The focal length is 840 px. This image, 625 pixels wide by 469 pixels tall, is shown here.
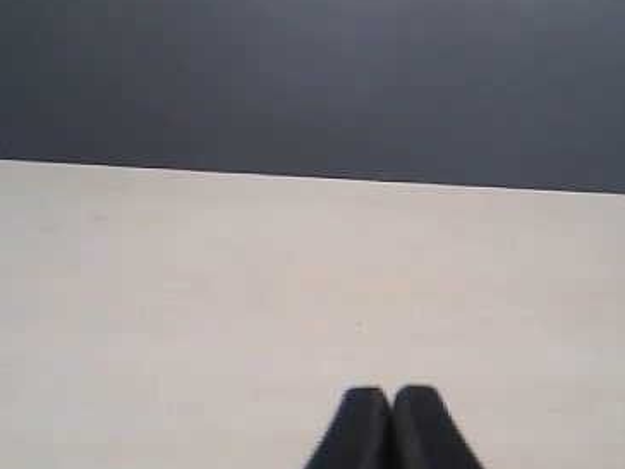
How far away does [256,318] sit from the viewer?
0.525 metres

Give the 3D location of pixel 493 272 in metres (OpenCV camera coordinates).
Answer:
(0.128, 0.027, 0.591)

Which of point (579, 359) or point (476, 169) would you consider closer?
point (579, 359)

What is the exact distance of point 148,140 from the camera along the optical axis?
109.3 centimetres

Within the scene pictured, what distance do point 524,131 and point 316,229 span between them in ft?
1.648

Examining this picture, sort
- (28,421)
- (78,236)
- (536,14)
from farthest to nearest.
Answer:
(536,14), (78,236), (28,421)

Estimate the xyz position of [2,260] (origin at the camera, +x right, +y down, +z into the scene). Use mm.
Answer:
(-203, 17, 578)

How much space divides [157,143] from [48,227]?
483mm

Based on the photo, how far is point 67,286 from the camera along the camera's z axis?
0.552 m

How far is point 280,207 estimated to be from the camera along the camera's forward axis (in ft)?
2.205

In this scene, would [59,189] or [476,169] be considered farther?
[476,169]

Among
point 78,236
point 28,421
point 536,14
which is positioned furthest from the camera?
point 536,14

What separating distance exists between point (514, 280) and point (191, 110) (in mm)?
598

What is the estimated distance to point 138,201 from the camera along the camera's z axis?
67.0cm

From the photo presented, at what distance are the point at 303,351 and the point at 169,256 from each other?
14.4 cm

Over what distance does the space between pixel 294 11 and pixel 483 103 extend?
10.10 inches

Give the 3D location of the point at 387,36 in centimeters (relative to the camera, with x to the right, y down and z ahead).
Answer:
(8.9, -23.6, 100.5)

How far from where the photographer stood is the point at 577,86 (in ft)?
3.332

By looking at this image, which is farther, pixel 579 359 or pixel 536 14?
pixel 536 14

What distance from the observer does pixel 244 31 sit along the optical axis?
1018 mm

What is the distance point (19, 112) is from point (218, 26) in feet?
0.914

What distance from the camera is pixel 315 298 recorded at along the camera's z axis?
21.69 inches

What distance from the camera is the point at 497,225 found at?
66.1 cm
